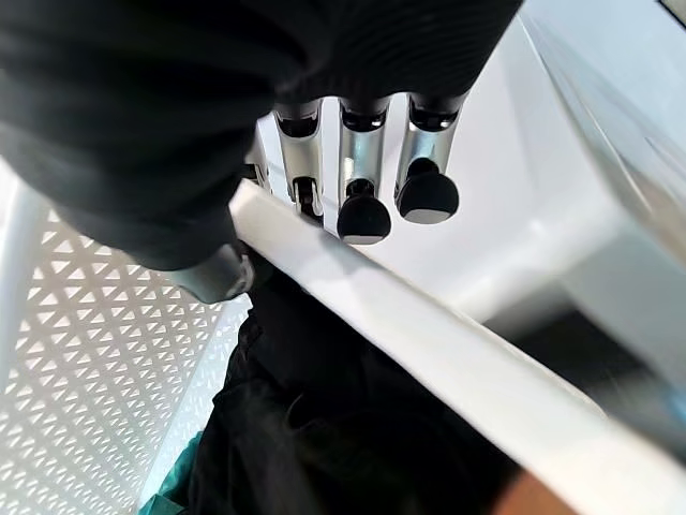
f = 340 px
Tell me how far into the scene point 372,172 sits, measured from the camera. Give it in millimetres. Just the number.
133
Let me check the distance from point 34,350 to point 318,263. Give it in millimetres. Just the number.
159
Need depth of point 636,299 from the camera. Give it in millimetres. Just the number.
213
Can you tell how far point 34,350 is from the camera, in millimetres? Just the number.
171
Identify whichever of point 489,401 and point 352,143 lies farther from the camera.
point 352,143
